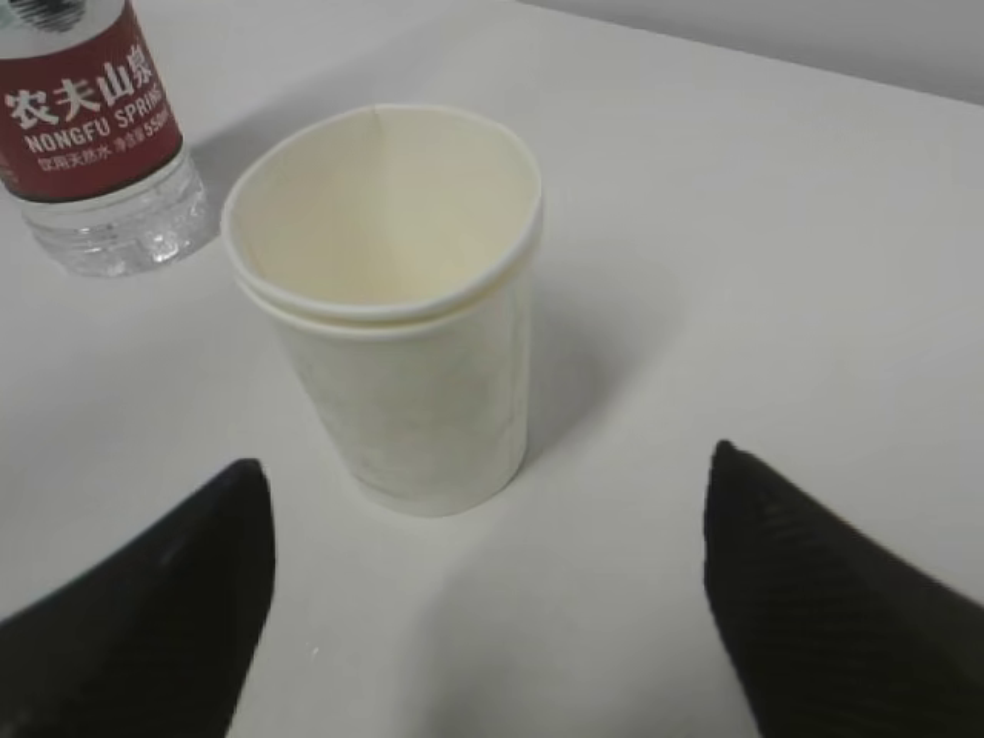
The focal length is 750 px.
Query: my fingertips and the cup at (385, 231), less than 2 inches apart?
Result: No
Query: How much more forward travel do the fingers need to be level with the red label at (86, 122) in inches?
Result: 6.1 inches
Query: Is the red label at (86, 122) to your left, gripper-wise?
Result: Yes
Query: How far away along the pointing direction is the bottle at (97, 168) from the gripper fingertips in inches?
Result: 6.2 inches
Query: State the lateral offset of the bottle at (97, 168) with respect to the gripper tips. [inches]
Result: Left by 5.0 inches
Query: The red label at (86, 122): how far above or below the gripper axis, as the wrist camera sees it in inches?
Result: Up by 1.4 inches
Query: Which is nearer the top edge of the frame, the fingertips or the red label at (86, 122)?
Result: The red label at (86, 122)
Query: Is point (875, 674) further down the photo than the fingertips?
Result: Yes
